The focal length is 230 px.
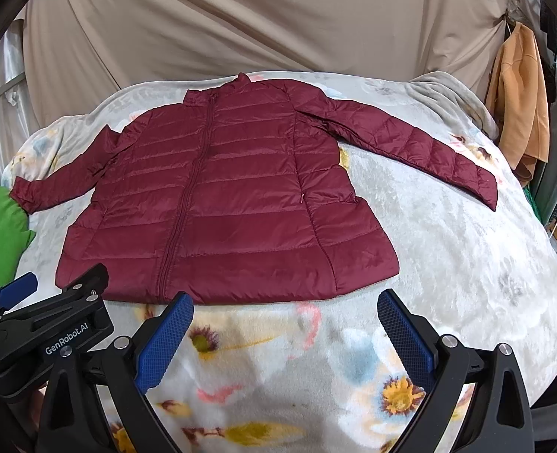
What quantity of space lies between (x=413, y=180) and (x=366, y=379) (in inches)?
11.08

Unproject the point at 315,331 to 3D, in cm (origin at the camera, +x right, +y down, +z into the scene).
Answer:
(3.1, 9.1, 18.4)

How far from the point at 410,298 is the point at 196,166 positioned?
0.311m

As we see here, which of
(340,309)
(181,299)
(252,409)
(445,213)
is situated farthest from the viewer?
(445,213)

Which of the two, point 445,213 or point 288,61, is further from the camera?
point 288,61

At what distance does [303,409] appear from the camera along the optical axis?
0.476ft

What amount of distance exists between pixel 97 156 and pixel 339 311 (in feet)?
1.700

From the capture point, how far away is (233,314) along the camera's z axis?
0.194 metres

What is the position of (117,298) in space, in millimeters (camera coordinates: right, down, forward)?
(-165, 73, 186)

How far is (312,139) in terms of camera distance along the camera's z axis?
0.332 metres

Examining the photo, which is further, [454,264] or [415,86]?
[415,86]

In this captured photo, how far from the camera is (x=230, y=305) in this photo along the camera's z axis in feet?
0.649

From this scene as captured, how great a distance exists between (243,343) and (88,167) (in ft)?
1.571

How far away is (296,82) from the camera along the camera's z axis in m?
0.418

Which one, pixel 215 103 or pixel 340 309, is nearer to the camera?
pixel 340 309

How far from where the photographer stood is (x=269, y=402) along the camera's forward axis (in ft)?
0.492

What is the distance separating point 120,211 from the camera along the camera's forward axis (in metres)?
0.255

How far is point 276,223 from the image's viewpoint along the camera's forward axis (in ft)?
0.757

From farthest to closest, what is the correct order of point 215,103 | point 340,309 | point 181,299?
point 215,103, point 340,309, point 181,299

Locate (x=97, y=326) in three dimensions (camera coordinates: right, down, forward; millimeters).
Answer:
(-75, 41, 67)

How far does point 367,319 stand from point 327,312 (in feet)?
0.125

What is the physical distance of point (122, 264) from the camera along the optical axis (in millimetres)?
199

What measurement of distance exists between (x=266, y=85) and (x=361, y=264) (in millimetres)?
403
